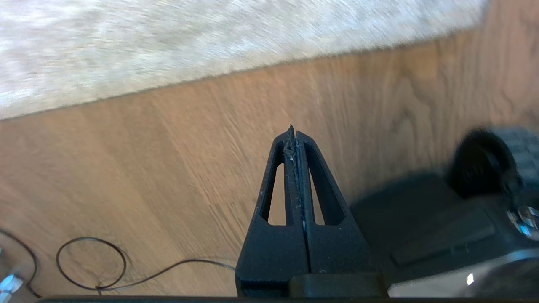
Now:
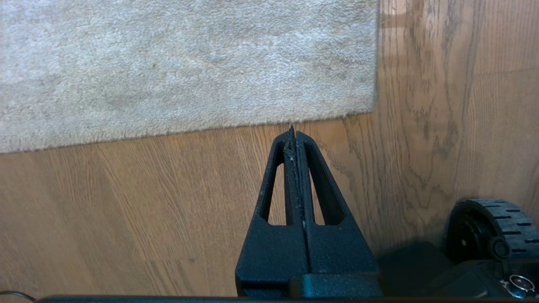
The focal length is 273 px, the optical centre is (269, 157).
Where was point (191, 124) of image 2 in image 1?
[259, 60]
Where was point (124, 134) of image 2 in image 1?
[181, 78]
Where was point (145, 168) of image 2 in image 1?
[206, 114]
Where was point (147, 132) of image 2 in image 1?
[207, 73]
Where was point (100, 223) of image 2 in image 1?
[161, 172]
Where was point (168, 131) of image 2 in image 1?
[232, 70]
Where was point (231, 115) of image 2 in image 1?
[307, 45]
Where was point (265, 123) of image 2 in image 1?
[348, 52]
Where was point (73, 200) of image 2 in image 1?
[131, 152]
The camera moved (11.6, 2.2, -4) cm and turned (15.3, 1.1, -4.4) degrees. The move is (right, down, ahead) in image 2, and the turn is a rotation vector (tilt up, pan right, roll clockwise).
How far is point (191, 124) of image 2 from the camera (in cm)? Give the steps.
Match in image 1: (259, 60)
Lens distortion: small
With the camera's turn undone = (259, 60) rotated by (-15.3, -1.1, 4.4) degrees = (259, 136)
Parallax in x = 259 − 191 = 68 px
Pixels from centre = 259 − 269 = -10 px
Depth = (focal length × move right − pixels from centre × move ahead) / parallax = (273 × 11.6 − (-10) × (-4)) / 68 = (3166.8 − 40) / 68 = 3126.8 / 68 = 46.0 cm
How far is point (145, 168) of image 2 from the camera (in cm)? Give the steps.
Match in image 1: (206, 114)
Lens distortion: small
With the camera's turn undone = (206, 114) rotated by (-15.3, -1.1, 4.4) degrees = (202, 182)
Parallax in x = 202 − 145 = 57 px
Pixels from centre = 202 − 269 = -67 px
Depth = (focal length × move right − pixels from centre × move ahead) / parallax = (273 × 11.6 − (-67) × (-4)) / 57 = (3166.8 − 268) / 57 = 2898.8 / 57 = 50.9 cm
